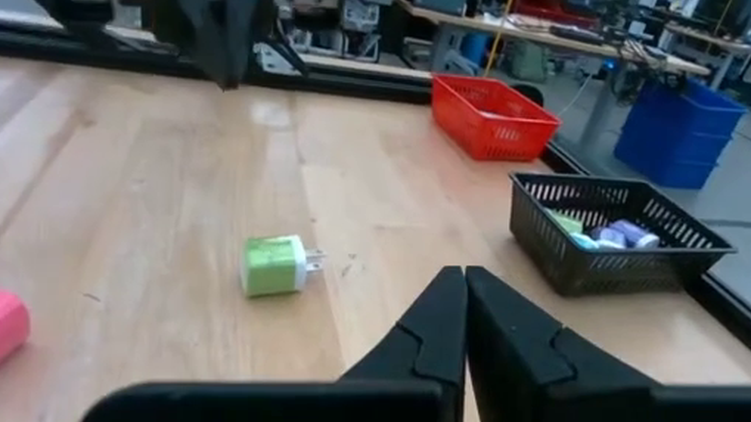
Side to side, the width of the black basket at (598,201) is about 16.6 centimeters.
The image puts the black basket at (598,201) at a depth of 44.0 centimeters.
